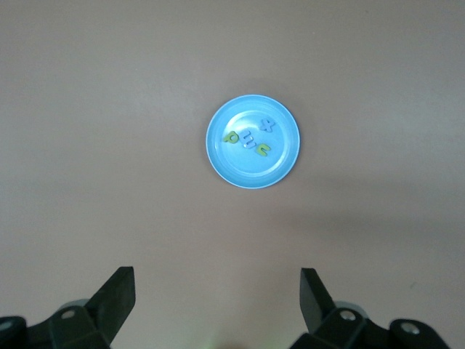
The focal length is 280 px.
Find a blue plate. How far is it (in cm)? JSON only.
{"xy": [252, 141], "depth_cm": 61.5}
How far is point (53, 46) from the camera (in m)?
0.624
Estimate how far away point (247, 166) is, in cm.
62.5
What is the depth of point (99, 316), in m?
0.114
